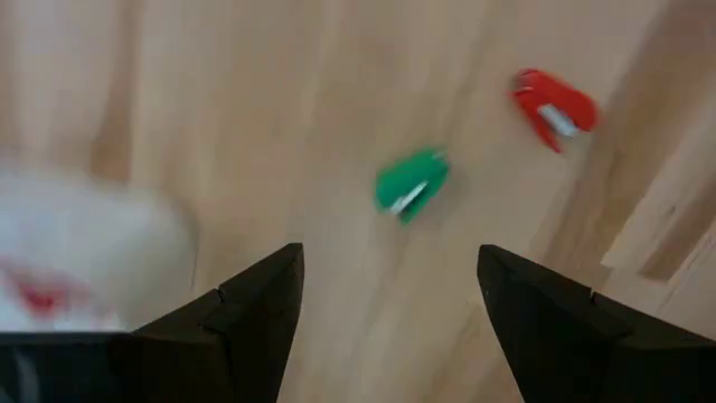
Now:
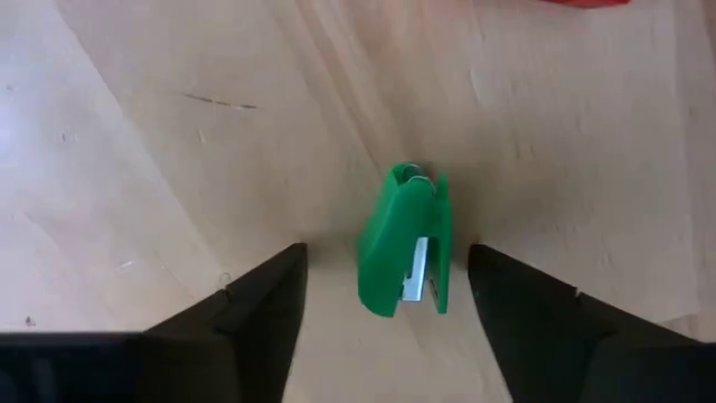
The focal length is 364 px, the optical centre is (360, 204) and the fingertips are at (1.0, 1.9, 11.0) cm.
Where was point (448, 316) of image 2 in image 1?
[407, 227]
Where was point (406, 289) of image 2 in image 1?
[396, 204]
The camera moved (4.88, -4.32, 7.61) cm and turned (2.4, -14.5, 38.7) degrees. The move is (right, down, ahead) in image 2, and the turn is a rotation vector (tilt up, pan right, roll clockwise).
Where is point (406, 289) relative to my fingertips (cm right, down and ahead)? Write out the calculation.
In image 1: (396, 204)
Lens distortion: small
Corrected for the turn = (396, 204) rotated by (-2.4, 14.5, -38.7) degrees = (483, 164)
Parallax in y = 164 - 289 = -125 px
Pixels from centre = 164 - 204 = -40 px
Depth = (focal length * move down - pixels from centre * move ahead) / parallax = (364 * (-4.32) - (-40) * 7.61) / (-125) = (-1572.48 - (-304.4)) / (-125) = -1268.08 / (-125) = 10.1 cm
Right of the camera = (x - centre x) * depth / focal length = (406 - 360) * 10.1 / 364 = 1.3 cm
Down from the camera = (y - centre y) * depth / focal length = (289 - 204) * 10.1 / 364 = 2.4 cm
Offset = (right, down, depth) - fingertips = (1.3, 2.4, 10.1) - (1.0, 1.9, 11.0) = (0.3, 0.5, -0.9) cm
If I closed now, would that point be between the fingertips? yes
